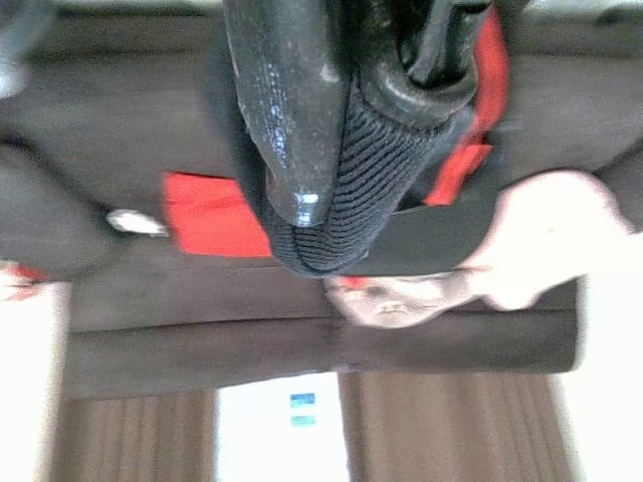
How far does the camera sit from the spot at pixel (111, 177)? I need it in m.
I'd say 0.917 m.

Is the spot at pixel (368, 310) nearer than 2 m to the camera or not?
Yes.

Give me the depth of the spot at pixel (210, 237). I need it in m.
Its depth is about 1.013 m.

